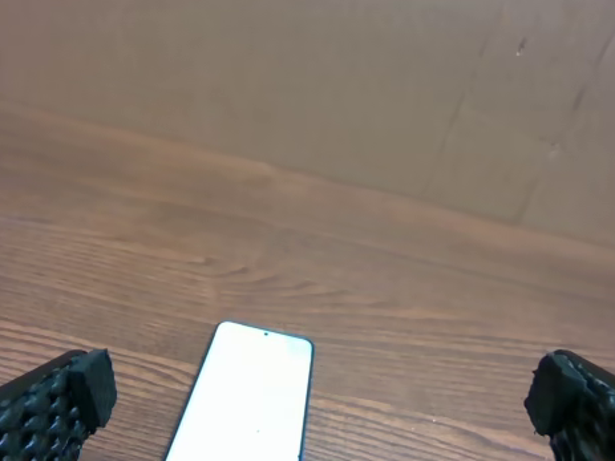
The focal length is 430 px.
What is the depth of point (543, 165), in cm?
59.3
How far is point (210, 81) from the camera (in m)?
0.572
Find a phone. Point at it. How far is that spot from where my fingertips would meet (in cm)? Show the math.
Where the fingertips would meet: at (302, 375), depth ~ 9.5 cm
Phone: at (242, 423), depth ~ 26.0 cm
Forward = object depth - fingertip depth = 26.0 - 9.5 = 16.5 cm
Right of the fingertips ~ -3.8 cm
Down from the fingertips ~ 8.7 cm
Distance = sqrt(forward**2 + right**2 + down**2) = sqrt(16.5**2 + (-3.8)**2 + 8.7**2) = 19.0 cm
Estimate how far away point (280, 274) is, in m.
0.405
